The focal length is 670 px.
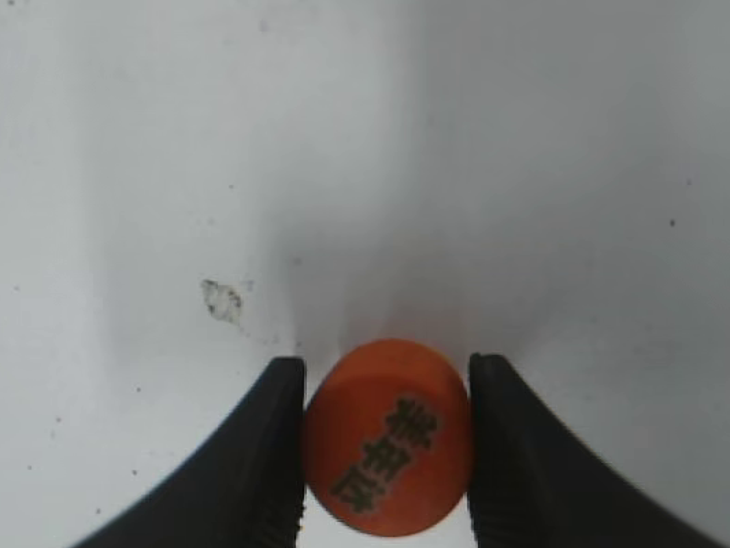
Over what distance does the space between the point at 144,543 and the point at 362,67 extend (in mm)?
83

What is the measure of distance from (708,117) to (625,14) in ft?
0.074

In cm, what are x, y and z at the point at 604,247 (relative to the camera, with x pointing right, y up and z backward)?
(4.3, 0.5, -11.9)

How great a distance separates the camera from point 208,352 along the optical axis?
0.134 metres

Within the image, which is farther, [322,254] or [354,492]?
[322,254]

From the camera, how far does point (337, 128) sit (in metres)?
0.121

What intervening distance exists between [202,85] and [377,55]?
0.105 ft

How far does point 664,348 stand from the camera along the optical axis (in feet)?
0.400

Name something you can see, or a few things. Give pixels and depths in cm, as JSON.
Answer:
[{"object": "cap", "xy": [386, 439], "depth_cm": 10.4}]

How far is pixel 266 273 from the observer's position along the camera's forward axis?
0.129m

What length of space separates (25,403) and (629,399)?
12.0 centimetres

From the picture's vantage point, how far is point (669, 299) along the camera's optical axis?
0.120 m

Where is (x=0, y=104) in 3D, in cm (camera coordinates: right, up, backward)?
(-6.7, 3.1, -12.8)

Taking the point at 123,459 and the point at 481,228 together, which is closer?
the point at 481,228

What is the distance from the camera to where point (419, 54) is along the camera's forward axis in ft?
0.381

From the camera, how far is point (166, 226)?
129 millimetres

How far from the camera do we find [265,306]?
130 mm
